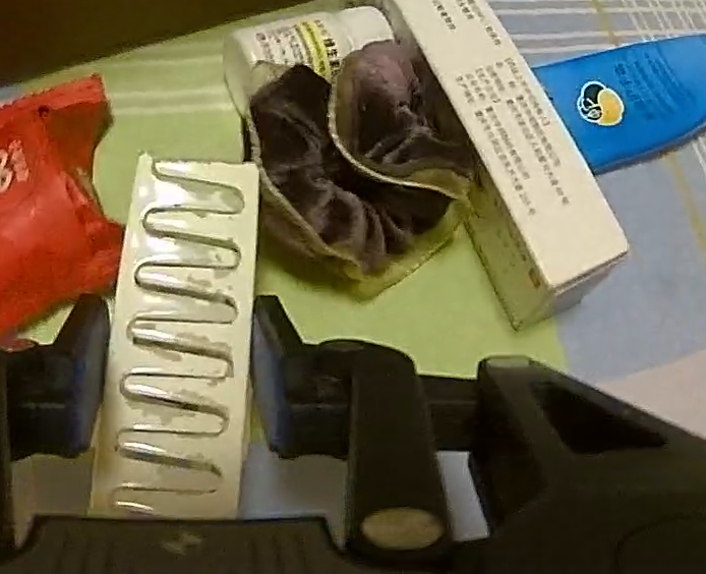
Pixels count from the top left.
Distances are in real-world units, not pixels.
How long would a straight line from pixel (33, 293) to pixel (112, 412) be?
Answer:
Roughly 6.1 cm.
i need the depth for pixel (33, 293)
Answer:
Roughly 17.3 cm.
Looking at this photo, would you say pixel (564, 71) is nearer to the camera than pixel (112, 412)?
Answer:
No.
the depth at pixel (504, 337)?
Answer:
Roughly 21.9 cm.
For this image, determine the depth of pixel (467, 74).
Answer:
Roughly 19.9 cm.
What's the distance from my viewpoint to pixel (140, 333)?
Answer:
Roughly 13.2 cm.
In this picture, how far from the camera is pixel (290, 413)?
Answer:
Roughly 10.8 cm.
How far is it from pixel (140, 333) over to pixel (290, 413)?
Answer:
Roughly 3.9 cm.
